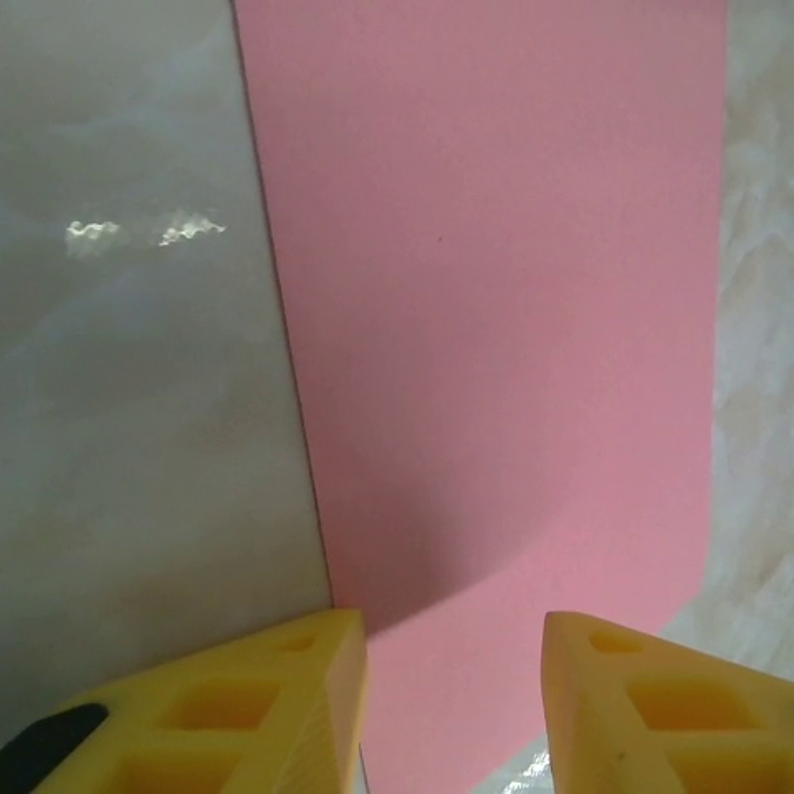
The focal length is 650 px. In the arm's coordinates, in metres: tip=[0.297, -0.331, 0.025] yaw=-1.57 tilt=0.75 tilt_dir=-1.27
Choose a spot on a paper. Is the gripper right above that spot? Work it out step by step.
Paper: pixel (493, 331)
Where the gripper would land: (413, 613)
Offset right in the image ≈ 0.015 m
Offset up in the image ≈ 0.042 m
Image right, in the arm's axes = (cos(yaw), sin(yaw)) = (cos(-1.57), sin(-1.57)) = (0.001, -1.000)
Image up, in the arm's axes = (-sin(yaw), cos(yaw)) = (1.000, 0.001)
Move = offset right · image right + offset up · image up = 0.015 · (0.001, -1.000) + 0.042 · (1.000, 0.001) = (0.042, -0.015) m
New position = tip + move = (0.297, -0.331) + (0.042, -0.015) = (0.339, -0.346) m
Length of the move = √(0.042² + (-0.015)²) = 0.045 m
Lined up (within 0.02 m)? 0.045 ≥ 0.02, so no
